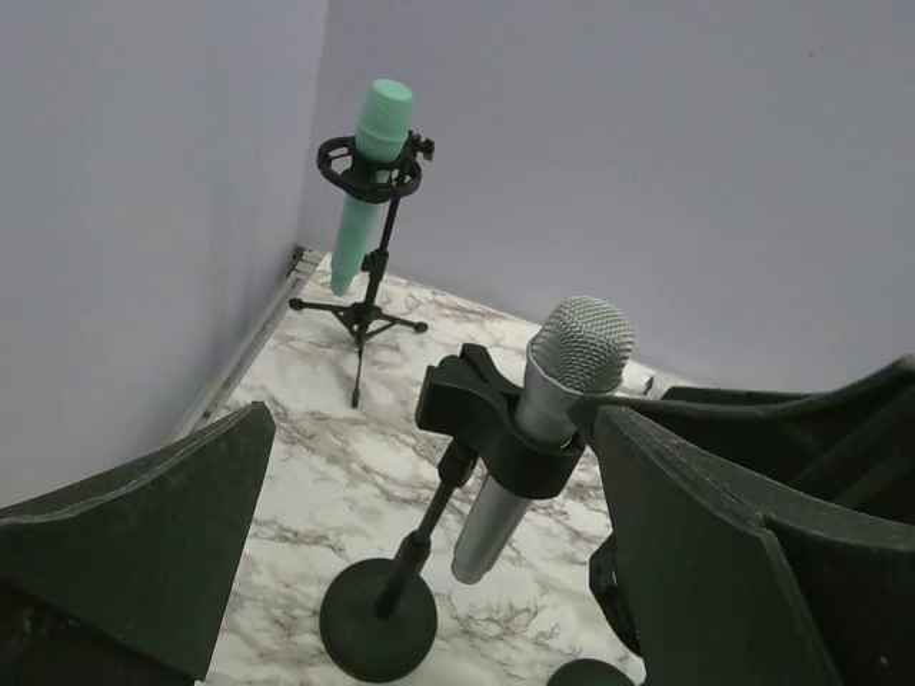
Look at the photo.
### What horizontal direction, left or right, takes the stand seen at [360, 182] to the microphone seen at [579, 353] in this picture?
(1) left
(2) right
(2) right

### Vertical direction only, in the image: which way is the stand seen at [360, 182] from the microphone seen at [579, 353], up or down?
(1) down
(2) up
(2) up

### Is the stand seen at [360, 182] at a larger or smaller distance from the camera than the microphone seen at [579, 353]? Pick farther or closer.
(1) closer
(2) farther
(2) farther

